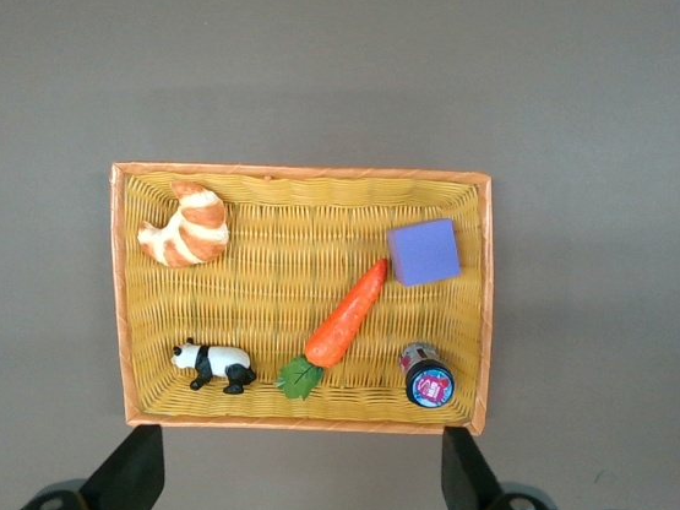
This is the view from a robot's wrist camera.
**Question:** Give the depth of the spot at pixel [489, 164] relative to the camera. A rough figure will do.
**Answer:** Close to 22 in.

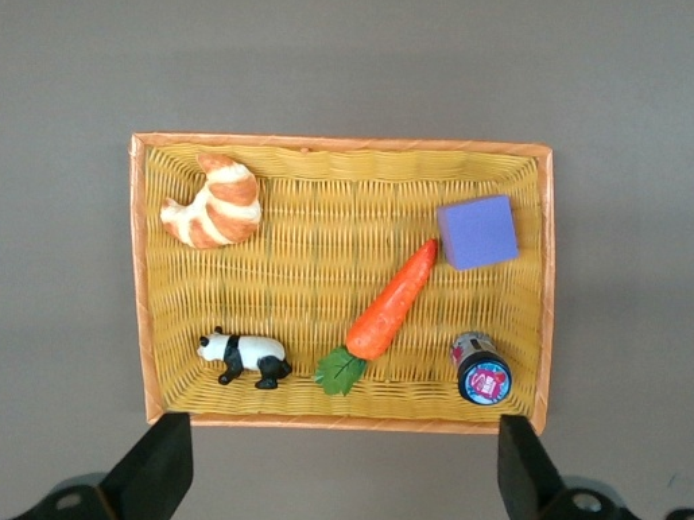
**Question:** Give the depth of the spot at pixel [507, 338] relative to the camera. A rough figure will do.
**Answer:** Close to 21 in.

